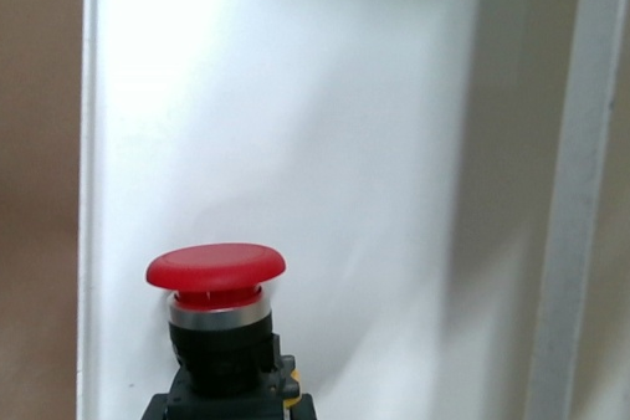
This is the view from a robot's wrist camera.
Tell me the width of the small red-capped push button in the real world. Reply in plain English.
Maybe 3.5 cm.
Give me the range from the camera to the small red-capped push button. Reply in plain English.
The camera is 12.7 cm from the small red-capped push button.
